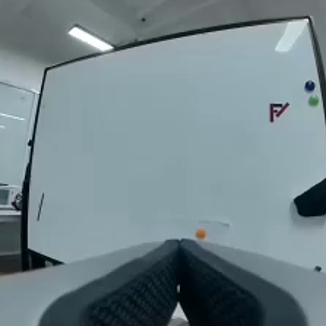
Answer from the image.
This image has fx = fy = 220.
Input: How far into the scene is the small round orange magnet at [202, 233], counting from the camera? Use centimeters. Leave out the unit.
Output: 67.0
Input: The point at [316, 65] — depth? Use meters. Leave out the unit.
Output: 0.555
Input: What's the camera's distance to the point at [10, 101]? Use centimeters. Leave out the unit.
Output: 304.4
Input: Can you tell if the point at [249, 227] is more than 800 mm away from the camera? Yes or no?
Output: no
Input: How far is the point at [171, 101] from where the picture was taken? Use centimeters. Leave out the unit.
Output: 74.5
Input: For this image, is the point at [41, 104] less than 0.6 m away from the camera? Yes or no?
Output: no
